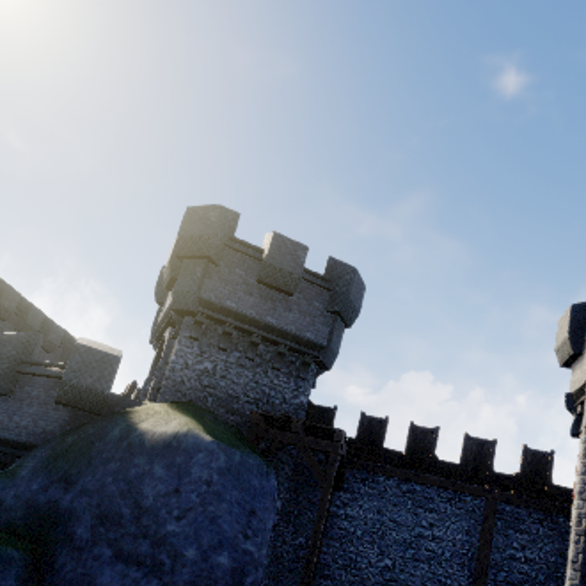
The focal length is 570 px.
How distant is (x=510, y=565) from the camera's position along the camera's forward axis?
1742cm

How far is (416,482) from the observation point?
745 inches

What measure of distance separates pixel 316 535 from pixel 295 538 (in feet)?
12.0

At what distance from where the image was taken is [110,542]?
40.7 feet

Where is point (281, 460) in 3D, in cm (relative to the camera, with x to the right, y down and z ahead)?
(-39, 570, 1846)

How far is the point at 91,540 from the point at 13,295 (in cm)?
2368

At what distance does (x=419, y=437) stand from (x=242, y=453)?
8.63 metres

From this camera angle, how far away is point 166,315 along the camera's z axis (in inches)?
816

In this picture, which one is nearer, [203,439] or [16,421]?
[203,439]

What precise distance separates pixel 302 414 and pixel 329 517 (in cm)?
372

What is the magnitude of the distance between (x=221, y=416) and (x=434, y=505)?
25.9 feet

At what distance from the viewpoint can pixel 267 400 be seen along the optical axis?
18979 mm

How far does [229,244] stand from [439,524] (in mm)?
11874

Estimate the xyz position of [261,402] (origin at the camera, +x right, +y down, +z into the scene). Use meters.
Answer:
(-1.06, 3.77, 18.89)

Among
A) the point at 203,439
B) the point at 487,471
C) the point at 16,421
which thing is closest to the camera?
the point at 203,439

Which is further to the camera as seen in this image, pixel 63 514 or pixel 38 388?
pixel 38 388

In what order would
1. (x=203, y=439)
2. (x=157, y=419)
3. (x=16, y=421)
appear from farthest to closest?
1. (x=16, y=421)
2. (x=157, y=419)
3. (x=203, y=439)

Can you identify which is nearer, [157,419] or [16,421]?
[157,419]

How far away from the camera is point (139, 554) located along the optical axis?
1214 cm

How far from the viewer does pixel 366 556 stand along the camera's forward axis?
18.0 metres

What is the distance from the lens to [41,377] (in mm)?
17357

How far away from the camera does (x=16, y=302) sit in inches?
1297

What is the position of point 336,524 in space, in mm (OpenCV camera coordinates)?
(1509, 8058, 18635)
